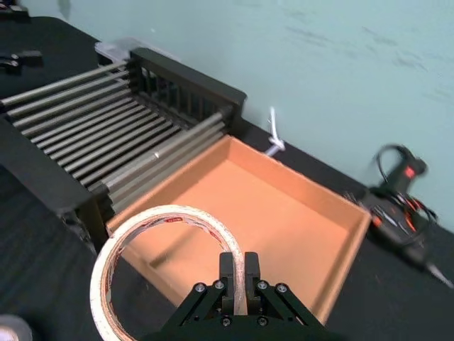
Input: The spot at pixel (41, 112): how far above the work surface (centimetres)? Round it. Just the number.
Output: 4
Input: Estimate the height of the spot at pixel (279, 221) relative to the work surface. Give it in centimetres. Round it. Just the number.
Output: 0
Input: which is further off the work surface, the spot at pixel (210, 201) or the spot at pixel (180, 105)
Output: spot at pixel (180, 105)
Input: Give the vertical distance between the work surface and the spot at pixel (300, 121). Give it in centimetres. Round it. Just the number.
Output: 4
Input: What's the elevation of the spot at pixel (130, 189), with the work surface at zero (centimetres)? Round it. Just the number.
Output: 6
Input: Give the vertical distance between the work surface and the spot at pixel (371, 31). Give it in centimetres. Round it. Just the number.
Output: 18
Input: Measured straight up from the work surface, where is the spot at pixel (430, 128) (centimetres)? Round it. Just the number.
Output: 11
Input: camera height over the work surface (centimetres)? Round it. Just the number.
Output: 27
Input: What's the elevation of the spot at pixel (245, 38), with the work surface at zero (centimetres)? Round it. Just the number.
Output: 13
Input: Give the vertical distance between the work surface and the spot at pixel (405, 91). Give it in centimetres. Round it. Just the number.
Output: 13
